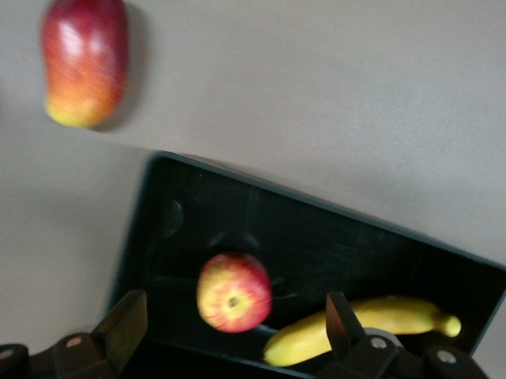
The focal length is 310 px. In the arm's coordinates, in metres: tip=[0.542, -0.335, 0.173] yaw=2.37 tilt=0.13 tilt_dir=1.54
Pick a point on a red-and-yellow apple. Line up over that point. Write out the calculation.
Red-and-yellow apple: pixel (234, 292)
Where the gripper would land: (232, 222)
Gap right in the image ~ 0.000 m
Gap up in the image ~ -0.049 m
Image right, in the arm's axes = (cos(yaw), sin(yaw)) = (cos(2.37), sin(2.37)) = (-0.717, 0.697)
Image up, in the arm's axes = (-sin(yaw), cos(yaw)) = (-0.697, -0.717)
Move = gap right * image right + gap up * image up = 0.000 * (-0.717, 0.697) + (-0.049) * (-0.697, -0.717) = (0.034, 0.035) m
New position = tip + move = (0.542, -0.335) + (0.034, 0.035) = (0.576, -0.300) m
Distance to move = sqrt(0.034**2 + 0.035**2) = 0.049 m
Lined up to begin with (within 0.02 m)? 0.049 >= 0.02, so no
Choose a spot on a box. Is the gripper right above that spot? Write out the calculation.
Box: pixel (199, 209)
Where the gripper would land: (232, 222)
Gap right in the image ~ -0.034 m
Gap up in the image ~ 0.015 m
Image right, in the arm's axes = (cos(yaw), sin(yaw)) = (cos(2.37), sin(2.37)) = (-0.717, 0.697)
Image up, in the arm's axes = (-sin(yaw), cos(yaw)) = (-0.697, -0.717)
Move = gap right * image right + gap up * image up = -0.034 * (-0.717, 0.697) + 0.015 * (-0.697, -0.717) = (0.014, -0.034) m
New position = tip + move = (0.542, -0.335) + (0.014, -0.034) = (0.556, -0.369) m
Distance to move = sqrt(0.014**2 + (-0.034)**2) = 0.037 m
Lined up (within 0.02 m)? 0.037 >= 0.02, so no
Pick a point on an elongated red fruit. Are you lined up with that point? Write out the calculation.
Elongated red fruit: pixel (84, 31)
Where the gripper would land: (232, 222)
Gap right in the image ~ -0.110 m
Gap up in the image ~ 0.173 m
Image right, in the arm's axes = (cos(yaw), sin(yaw)) = (cos(2.37), sin(2.37)) = (-0.717, 0.697)
Image up, in the arm's axes = (-sin(yaw), cos(yaw)) = (-0.697, -0.717)
Move = gap right * image right + gap up * image up = -0.110 * (-0.717, 0.697) + 0.173 * (-0.697, -0.717) = (-0.042, -0.201) m
New position = tip + move = (0.542, -0.335) + (-0.042, -0.201) = (0.500, -0.536) m
Distance to move = sqrt((-0.042)**2 + (-0.201)**2) = 0.205 m
Lined up (within 0.02 m)? 0.205 >= 0.02, so no
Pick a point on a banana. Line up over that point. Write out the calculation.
Banana: pixel (301, 341)
Where the gripper would land: (232, 222)
Gap right in the image ~ 0.068 m
Gap up in the image ~ -0.122 m
Image right, in the arm's axes = (cos(yaw), sin(yaw)) = (cos(2.37), sin(2.37)) = (-0.717, 0.697)
Image up, in the arm's axes = (-sin(yaw), cos(yaw)) = (-0.697, -0.717)
Move = gap right * image right + gap up * image up = 0.068 * (-0.717, 0.697) + (-0.122) * (-0.697, -0.717) = (0.036, 0.135) m
New position = tip + move = (0.542, -0.335) + (0.036, 0.135) = (0.578, -0.200) m
Distance to move = sqrt(0.036**2 + 0.135**2) = 0.140 m
Lined up to begin with (within 0.02 m)? 0.140 >= 0.02, so no
